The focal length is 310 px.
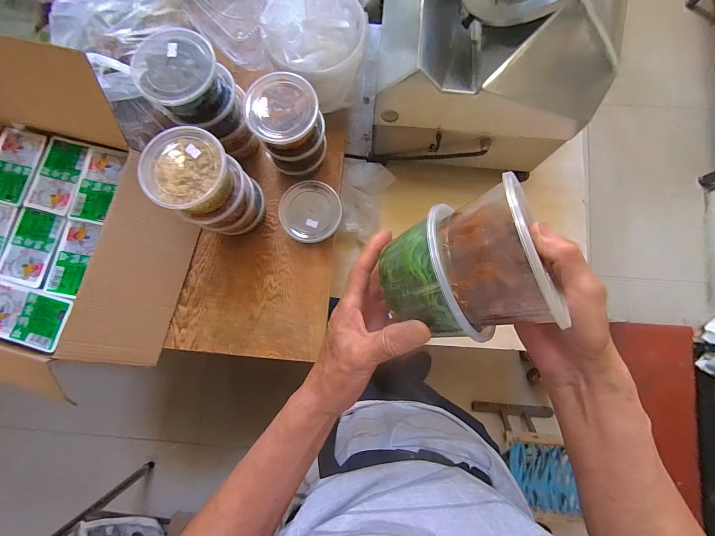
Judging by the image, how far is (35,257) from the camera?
58.0 centimetres

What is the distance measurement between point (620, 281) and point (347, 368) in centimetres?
167.5

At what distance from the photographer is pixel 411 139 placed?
696mm

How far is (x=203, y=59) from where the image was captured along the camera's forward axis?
434 mm

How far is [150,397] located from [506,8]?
1.91 metres

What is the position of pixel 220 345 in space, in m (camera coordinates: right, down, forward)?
(-0.263, 0.149, 0.603)

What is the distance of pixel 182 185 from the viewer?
41.3 centimetres

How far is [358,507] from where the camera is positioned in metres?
0.27

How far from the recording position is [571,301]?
0.24 metres

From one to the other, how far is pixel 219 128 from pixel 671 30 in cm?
214.8

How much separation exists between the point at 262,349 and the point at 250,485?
13.13 inches

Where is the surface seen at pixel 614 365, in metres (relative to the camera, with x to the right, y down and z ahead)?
(0.204, 0.077, 0.249)

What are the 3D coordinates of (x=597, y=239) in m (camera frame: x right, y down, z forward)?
(1.128, -0.134, 1.475)

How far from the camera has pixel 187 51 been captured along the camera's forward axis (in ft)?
1.44

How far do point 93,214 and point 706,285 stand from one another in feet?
7.07

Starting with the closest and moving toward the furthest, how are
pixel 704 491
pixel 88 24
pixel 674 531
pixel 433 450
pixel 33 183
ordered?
pixel 674 531 < pixel 433 450 < pixel 88 24 < pixel 33 183 < pixel 704 491

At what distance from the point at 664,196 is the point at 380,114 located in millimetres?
1646

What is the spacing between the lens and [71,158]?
0.60m

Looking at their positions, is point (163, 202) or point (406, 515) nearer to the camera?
point (406, 515)

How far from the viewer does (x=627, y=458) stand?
0.25m

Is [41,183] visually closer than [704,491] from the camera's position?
Yes

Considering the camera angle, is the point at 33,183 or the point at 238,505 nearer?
the point at 238,505

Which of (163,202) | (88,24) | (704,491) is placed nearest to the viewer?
(163,202)
